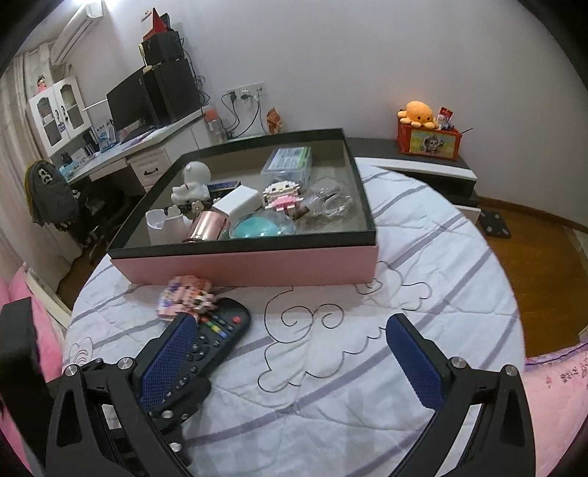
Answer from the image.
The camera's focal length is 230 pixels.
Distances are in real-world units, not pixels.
Operator: how far apart the spot at pixel (146, 295) and the spot at pixel (168, 368)
Robot: roughly 7.2 inches
Operator: depth of the spot at pixel (220, 404)
Robot: roughly 5.3 inches
Operator: Find the depth of the spot at pixel (232, 73).
Robot: roughly 39.1 inches
Operator: Does the spot at pixel (168, 368) lie beyond 1 inch of the camera?
Robot: yes
Operator: Tell me which of the spot at pixel (304, 230) and the spot at pixel (121, 378) is more distant from the lens.
Robot: the spot at pixel (304, 230)
Operator: depth of the spot at pixel (192, 110)
Robot: roughly 41.4 inches
Operator: How far is it from the spot at pixel (121, 378) over to the spot at pixel (192, 110)?
Robot: roughly 56.0 inches
